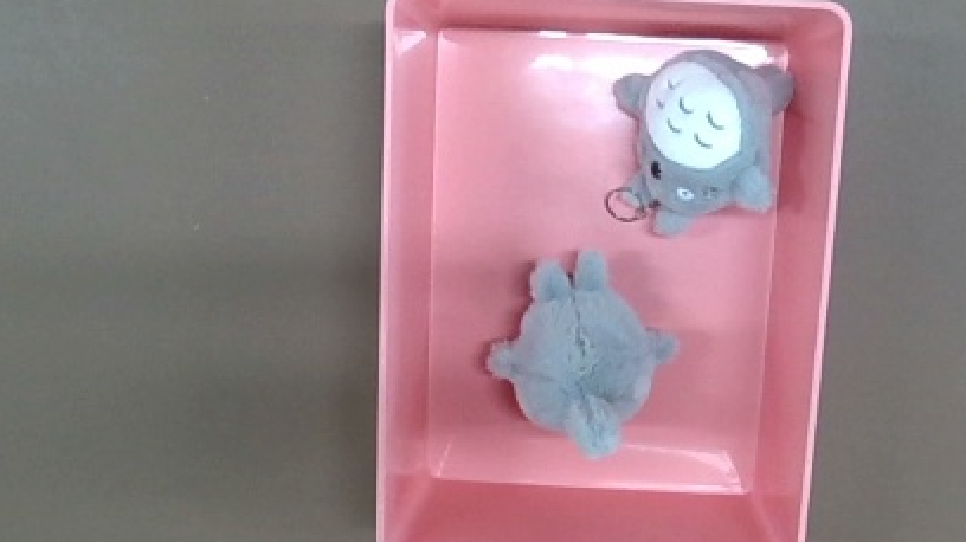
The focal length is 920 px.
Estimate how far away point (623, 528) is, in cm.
56.7
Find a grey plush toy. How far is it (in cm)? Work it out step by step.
Position in the image: (583, 356)
Endpoints: (537, 422), (614, 294)
Size in pixels = √((614 - 537)² + (422 - 294)²) = 149 px
Real size ≈ 8.8 cm
Distance = focal length · real size / size in pixels = 920 · 8.8 / 149 = 54.3 cm
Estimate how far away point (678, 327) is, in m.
0.59
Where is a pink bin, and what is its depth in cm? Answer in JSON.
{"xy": [510, 143], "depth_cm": 58.0}
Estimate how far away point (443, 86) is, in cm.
57.4
